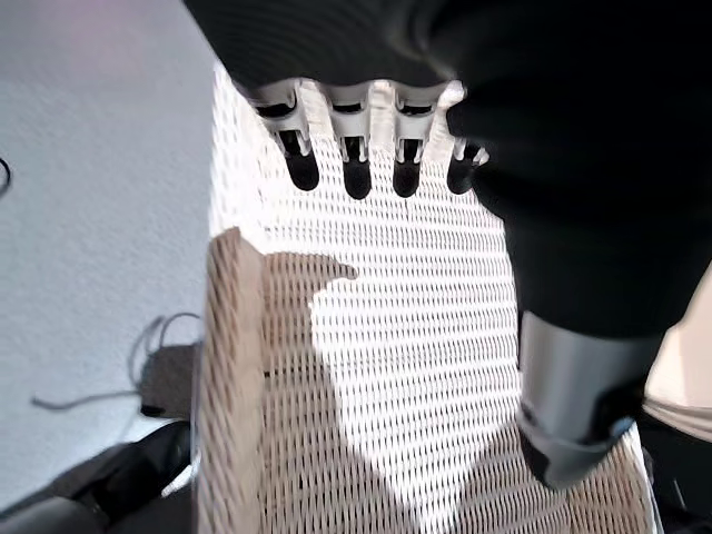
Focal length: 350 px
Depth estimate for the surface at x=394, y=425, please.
Approximately 256 mm.
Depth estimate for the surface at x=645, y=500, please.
Approximately 266 mm.
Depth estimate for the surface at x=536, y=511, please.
Approximately 282 mm.
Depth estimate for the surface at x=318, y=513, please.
Approximately 219 mm.
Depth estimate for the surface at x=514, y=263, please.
Approximately 73 mm.
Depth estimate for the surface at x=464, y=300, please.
Approximately 308 mm.
